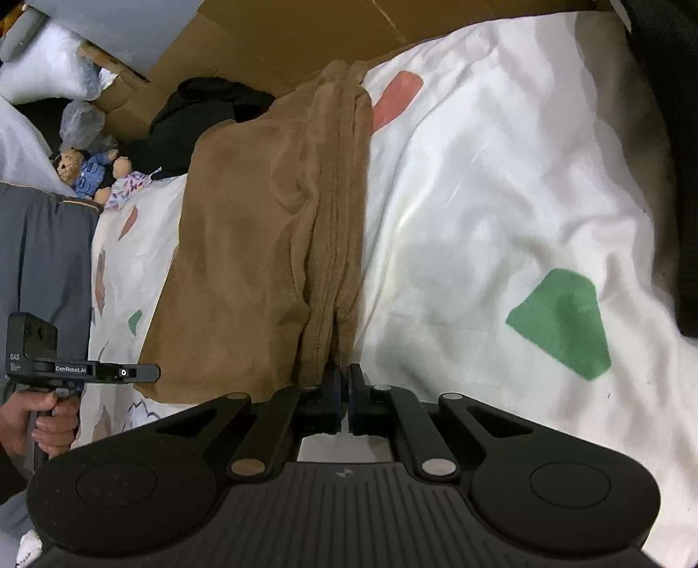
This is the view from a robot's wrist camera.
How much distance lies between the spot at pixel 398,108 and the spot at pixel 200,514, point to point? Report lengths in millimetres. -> 278
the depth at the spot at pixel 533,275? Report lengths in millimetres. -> 132
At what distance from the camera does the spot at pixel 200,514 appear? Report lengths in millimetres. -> 41
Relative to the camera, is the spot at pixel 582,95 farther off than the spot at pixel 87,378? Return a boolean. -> False
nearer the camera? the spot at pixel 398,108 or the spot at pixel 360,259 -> spot at pixel 360,259
